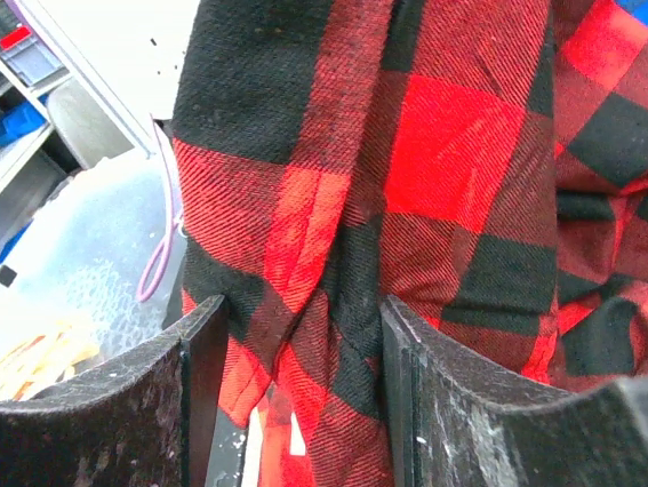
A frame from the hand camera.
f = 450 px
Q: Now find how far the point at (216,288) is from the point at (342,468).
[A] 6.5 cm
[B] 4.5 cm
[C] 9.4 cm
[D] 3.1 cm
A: [A]
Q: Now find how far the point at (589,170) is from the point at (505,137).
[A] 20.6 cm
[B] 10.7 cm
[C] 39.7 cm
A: [B]
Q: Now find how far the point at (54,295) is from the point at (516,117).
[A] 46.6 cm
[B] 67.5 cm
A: [B]
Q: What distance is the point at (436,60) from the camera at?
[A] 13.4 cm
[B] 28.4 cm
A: [A]
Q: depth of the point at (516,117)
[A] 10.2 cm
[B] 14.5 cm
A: [B]
